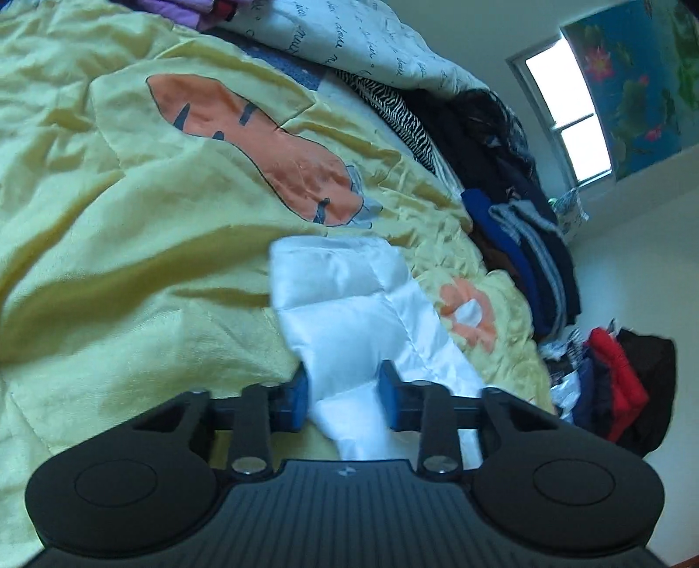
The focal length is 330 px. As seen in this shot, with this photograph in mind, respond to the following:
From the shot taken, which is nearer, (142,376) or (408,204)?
(142,376)

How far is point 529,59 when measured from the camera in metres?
1.199

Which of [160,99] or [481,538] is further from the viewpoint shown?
[160,99]

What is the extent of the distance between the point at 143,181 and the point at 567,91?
209.6cm

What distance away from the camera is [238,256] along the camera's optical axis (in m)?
0.149

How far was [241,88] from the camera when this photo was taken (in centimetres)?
20.0

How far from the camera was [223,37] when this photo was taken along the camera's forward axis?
0.818 feet

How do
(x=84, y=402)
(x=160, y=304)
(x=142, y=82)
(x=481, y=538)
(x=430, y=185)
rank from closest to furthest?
(x=481, y=538) → (x=84, y=402) → (x=160, y=304) → (x=142, y=82) → (x=430, y=185)

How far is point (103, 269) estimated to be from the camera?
92mm

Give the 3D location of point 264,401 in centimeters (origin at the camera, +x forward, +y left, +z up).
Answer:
(8.8, 2.3, -3.2)

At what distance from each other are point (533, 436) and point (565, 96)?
209.5 centimetres

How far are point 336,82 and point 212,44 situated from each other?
10.61 inches

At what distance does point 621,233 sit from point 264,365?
291.0 cm

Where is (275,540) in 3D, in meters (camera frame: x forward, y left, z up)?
(0.040, 0.011, -0.040)

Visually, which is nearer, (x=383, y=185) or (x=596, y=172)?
(x=383, y=185)

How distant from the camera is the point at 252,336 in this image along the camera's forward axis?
142 millimetres

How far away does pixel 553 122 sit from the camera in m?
1.470

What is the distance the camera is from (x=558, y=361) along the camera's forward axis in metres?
0.647

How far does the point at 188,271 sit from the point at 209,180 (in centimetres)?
5.2

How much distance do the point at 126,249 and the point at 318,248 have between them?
0.319 ft

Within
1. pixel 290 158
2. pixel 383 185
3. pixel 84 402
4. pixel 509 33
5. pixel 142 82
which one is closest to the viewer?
pixel 84 402

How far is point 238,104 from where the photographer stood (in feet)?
0.637

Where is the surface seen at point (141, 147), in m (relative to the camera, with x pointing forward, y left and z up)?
(0.127, 0.101, 0.071)
